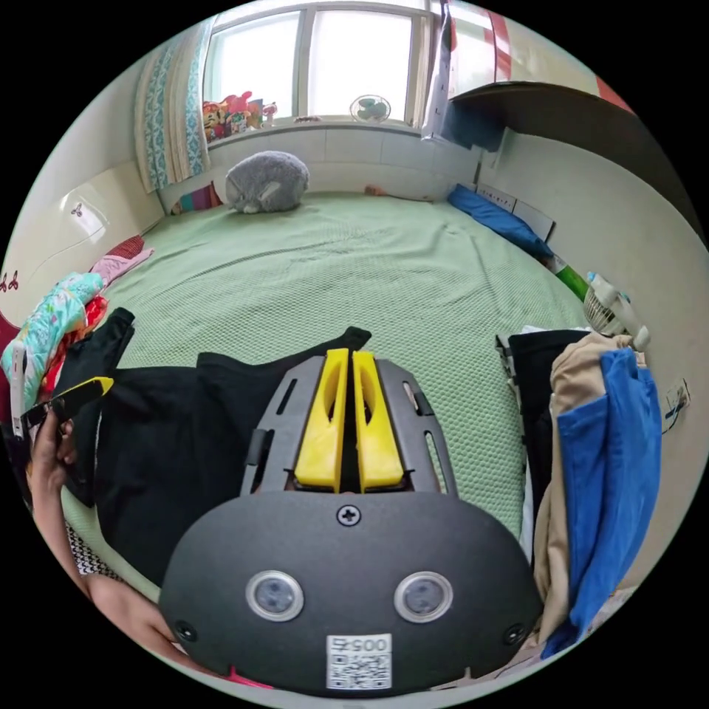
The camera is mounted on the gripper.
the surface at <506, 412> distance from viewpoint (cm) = 22.0
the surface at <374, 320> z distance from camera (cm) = 31.0
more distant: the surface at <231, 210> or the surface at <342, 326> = surface at <231, 210>
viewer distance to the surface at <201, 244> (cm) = 54.2
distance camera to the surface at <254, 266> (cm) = 41.7
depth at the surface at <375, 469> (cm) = 6.2
